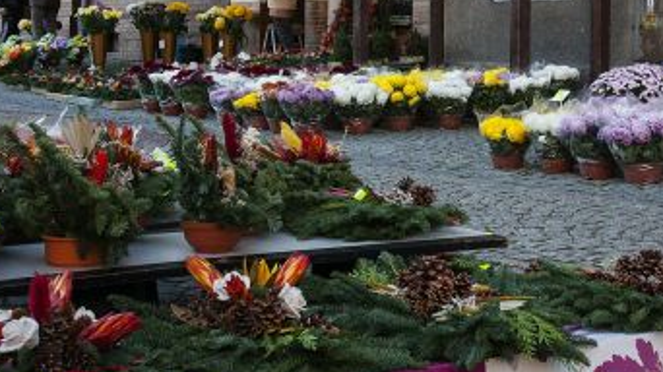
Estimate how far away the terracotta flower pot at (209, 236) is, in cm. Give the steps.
Endpoints: (182, 232), (243, 238)
Actual size ~ 18.3 cm
Size in pixels = sqrt((243 - 182)**2 + (238 - 232)**2) = 61 px
Focal length ~ 1320 px
Distance from the camera = focal length * actual size / size in pixels = 1320 * 18.3 / 61 = 396.0 cm
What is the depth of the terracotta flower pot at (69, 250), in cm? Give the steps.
Endpoints: (44, 251), (103, 254)
Actual size ~ 16.6 cm
Size in pixels = sqrt((103 - 44)**2 + (254 - 251)**2) = 59 px
Distance from the camera = focal length * actual size / size in pixels = 1320 * 16.6 / 59 = 371.4 cm
